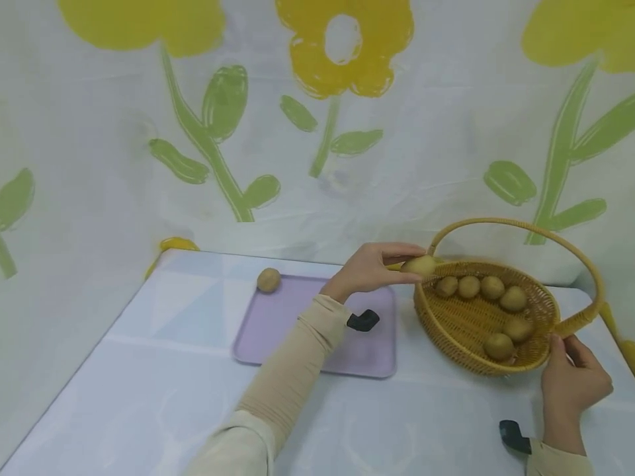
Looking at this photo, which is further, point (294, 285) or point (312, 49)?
point (294, 285)

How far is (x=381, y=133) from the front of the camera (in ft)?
1.652

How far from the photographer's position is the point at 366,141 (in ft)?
1.699

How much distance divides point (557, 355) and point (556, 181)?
31.7 cm

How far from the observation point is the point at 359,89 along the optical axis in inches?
18.28

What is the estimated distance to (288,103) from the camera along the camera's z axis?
499mm

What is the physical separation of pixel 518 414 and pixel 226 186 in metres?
0.690

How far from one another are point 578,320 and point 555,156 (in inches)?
11.48

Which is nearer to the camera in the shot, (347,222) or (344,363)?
(344,363)

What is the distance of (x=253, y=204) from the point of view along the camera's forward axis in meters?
0.661

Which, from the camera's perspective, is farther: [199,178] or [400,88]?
[199,178]

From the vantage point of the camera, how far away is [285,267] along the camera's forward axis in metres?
0.734

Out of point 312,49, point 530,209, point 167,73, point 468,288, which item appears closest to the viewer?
point 312,49

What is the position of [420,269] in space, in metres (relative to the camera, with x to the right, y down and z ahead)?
(0.163, 0.055, 0.477)

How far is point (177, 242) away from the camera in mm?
774

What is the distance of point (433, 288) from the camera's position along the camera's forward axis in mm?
664

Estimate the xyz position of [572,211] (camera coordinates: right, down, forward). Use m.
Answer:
(0.476, -0.054, 0.547)

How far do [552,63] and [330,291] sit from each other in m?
0.470

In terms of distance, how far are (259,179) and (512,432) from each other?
2.073 feet

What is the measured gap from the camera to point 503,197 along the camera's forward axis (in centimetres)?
55.2

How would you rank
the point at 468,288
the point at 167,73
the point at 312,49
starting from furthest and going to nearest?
the point at 468,288 → the point at 167,73 → the point at 312,49

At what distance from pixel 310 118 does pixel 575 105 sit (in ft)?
1.304

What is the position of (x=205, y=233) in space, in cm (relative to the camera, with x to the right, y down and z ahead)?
(-25.9, -1.1, 74.1)
